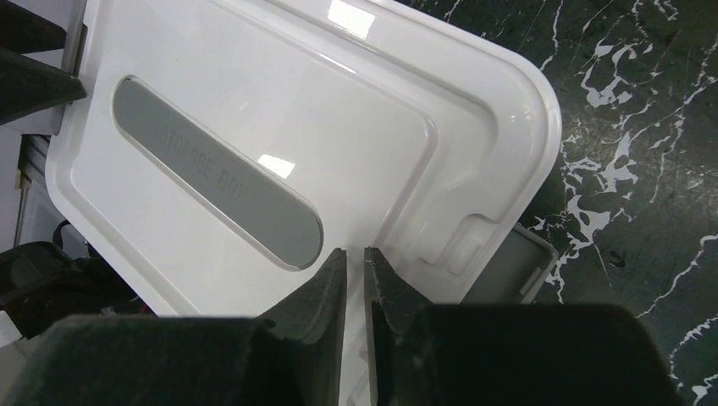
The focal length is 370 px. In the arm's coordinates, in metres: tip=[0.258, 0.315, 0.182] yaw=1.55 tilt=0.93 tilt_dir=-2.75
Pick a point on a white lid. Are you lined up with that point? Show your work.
White lid: pixel (389, 120)
Going straight down, the gripper lands at: (350, 247)
Offset right in the picture ~ 0.018 m
Offset up in the picture ~ 0.052 m
Picture right, in the arm's axes = (cos(yaw), sin(yaw)) = (cos(1.55), sin(1.55)) = (0.021, 1.000)
Picture up, in the arm's axes = (-sin(yaw), cos(yaw)) = (-1.000, 0.021)
Move = offset right * picture right + offset up * picture up = 0.018 * (0.021, 1.000) + 0.052 * (-1.000, 0.021) = (-0.052, 0.019) m
Goal = tip + move = (0.258, 0.315) + (-0.052, 0.019) = (0.206, 0.334) m
Length of the move = sqrt((-0.052)**2 + 0.019**2) = 0.055 m
Lined up (within 0.02 m)? 0.055 >= 0.02, so no
